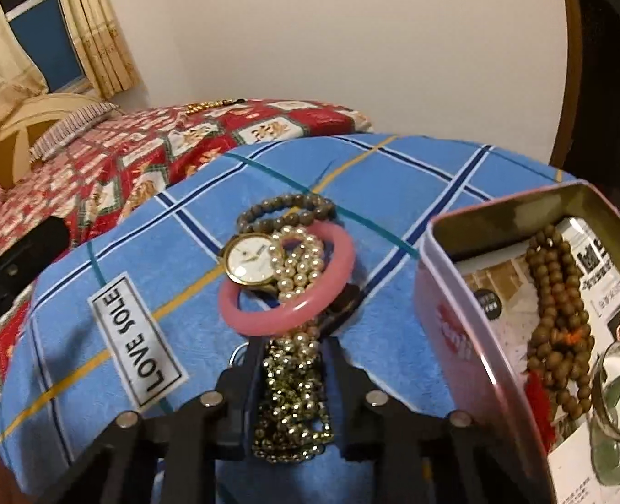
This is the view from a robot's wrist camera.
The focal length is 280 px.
* **deeper of the spot at pixel <336, 383> and the spot at pixel <115, 290>:** the spot at pixel <115, 290>
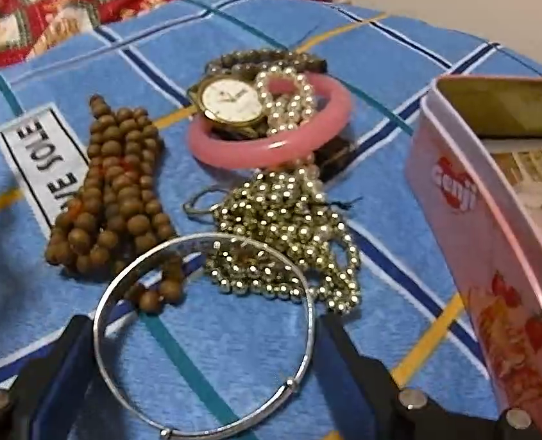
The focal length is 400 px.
* **deeper of the spot at pixel <68, 396> and the spot at pixel <440, 161>:** the spot at pixel <440, 161>
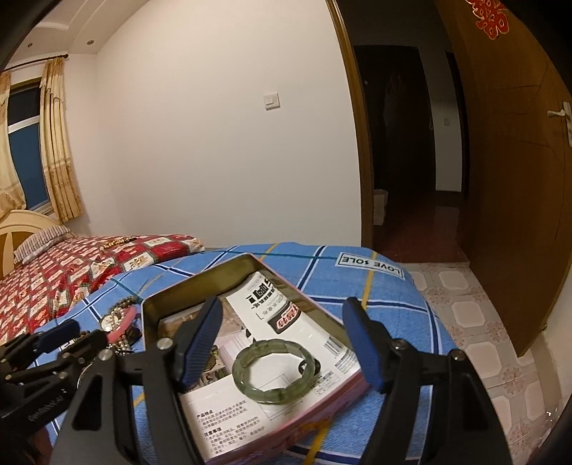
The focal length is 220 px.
* **deeper of the spot at pixel <237, 189> and the spot at pixel <375, 142>:** the spot at pixel <375, 142>
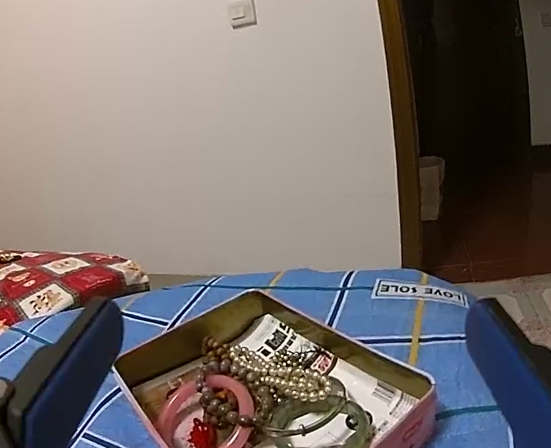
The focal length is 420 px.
* **deeper of the spot at pixel <189, 257> and the spot at pixel <384, 21>:** the spot at pixel <189, 257>
